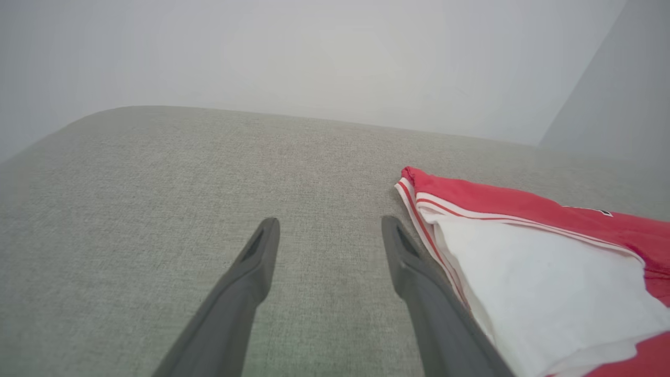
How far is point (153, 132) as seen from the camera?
1.021 ft

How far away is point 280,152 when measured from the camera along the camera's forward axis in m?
0.286

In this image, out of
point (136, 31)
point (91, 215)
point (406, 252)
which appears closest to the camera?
point (406, 252)

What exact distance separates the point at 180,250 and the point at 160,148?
154 mm

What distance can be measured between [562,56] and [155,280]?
2.543 feet

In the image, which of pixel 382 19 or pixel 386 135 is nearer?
pixel 386 135

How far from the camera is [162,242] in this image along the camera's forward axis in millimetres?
181

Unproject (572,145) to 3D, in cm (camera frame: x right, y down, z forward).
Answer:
(61.7, -7.9, 63.8)

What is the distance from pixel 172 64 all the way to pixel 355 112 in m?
0.398

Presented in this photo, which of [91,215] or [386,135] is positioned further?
[386,135]

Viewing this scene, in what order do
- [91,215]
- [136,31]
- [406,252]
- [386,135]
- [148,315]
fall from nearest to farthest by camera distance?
[406,252]
[148,315]
[91,215]
[386,135]
[136,31]

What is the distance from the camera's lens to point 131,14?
18.56 inches

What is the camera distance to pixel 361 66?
0.537m

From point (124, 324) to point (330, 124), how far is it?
31.2 centimetres

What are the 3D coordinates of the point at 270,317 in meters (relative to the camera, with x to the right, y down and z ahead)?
(-0.037, 0.082, 0.147)

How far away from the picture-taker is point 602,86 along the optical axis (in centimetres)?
55.1

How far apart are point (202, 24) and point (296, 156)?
0.400 m

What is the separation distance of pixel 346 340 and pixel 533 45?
25.96 inches

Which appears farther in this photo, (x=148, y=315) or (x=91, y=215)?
(x=91, y=215)

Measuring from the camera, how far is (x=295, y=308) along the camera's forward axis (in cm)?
15.2

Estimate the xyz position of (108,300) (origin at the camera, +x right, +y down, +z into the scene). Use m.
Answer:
(-0.135, 0.074, 0.146)

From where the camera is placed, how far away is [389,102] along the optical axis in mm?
579

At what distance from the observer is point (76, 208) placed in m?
0.200
